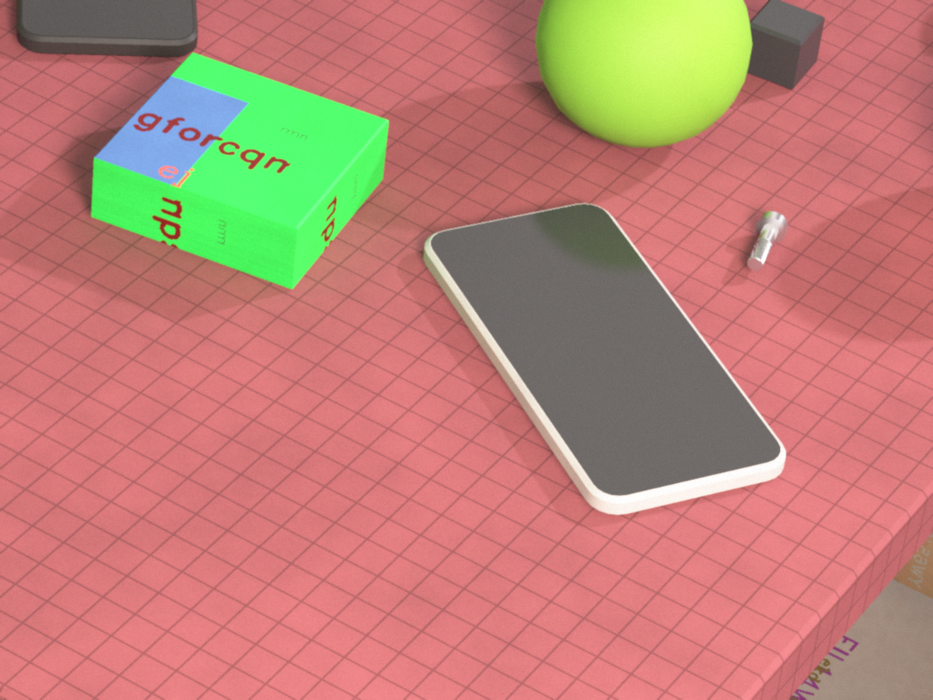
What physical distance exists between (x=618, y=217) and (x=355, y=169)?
0.102 meters

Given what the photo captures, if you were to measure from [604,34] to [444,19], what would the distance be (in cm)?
11.8

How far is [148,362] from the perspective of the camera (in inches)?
52.45

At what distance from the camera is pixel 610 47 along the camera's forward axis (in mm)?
1410

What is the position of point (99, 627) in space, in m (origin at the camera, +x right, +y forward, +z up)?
(-0.117, 1.229, -0.088)

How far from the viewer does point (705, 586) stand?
1.272 meters

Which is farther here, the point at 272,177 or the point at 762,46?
the point at 762,46

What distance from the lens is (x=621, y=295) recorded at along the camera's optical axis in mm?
1374

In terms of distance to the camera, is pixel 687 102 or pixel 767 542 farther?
pixel 687 102

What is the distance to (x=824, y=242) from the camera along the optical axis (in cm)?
142.4

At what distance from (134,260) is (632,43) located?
0.199 metres

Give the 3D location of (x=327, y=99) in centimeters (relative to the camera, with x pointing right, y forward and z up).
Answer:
(-5.3, 146.3, 9.5)

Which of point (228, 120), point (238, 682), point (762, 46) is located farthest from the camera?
point (762, 46)

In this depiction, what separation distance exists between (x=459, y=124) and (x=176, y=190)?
0.139 meters

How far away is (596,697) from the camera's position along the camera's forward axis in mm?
1226

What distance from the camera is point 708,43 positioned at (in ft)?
4.639

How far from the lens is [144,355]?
133.5 centimetres
